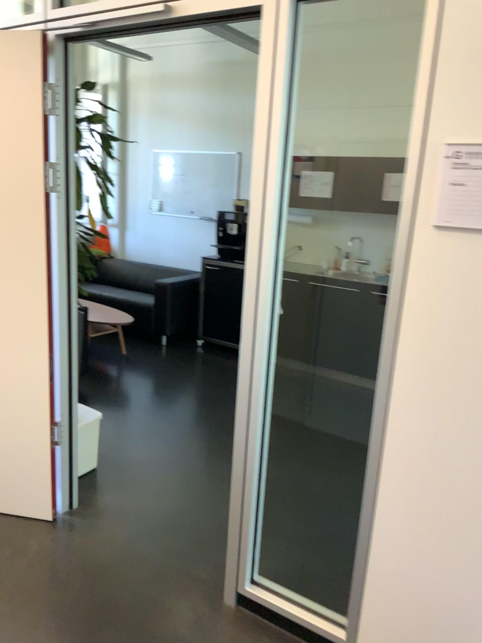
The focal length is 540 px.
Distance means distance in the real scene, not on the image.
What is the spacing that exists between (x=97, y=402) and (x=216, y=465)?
123cm

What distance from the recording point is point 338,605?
2088mm

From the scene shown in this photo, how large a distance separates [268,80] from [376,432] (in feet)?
3.69

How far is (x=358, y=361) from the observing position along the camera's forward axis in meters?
4.51

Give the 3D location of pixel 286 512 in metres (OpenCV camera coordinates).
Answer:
(0.23, 0.99, 2.68)

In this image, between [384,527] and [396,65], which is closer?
[384,527]

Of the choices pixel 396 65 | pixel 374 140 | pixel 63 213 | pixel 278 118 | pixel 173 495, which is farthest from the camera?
pixel 374 140

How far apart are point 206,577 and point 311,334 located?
2.73 m

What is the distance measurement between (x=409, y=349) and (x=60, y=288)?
150 cm

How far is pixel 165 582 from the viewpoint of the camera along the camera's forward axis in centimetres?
214

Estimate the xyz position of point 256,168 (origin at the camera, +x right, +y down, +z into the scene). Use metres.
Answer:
(0.05, -0.46, 1.70)

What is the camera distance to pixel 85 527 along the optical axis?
2457 mm

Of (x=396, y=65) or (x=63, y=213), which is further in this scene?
(x=396, y=65)

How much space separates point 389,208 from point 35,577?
12.2ft

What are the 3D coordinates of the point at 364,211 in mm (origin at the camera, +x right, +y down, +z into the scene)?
(1067, -890, 4621)

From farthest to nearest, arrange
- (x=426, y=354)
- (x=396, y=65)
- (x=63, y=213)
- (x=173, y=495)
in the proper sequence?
(x=396, y=65)
(x=173, y=495)
(x=63, y=213)
(x=426, y=354)

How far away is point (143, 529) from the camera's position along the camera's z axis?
245 centimetres

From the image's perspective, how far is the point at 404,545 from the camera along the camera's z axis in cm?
165

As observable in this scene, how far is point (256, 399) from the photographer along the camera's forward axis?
1.88 metres

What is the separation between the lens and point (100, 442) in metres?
3.28

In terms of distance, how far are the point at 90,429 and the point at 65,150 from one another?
144 centimetres

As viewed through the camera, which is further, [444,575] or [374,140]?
[374,140]

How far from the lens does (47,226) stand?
2221 millimetres
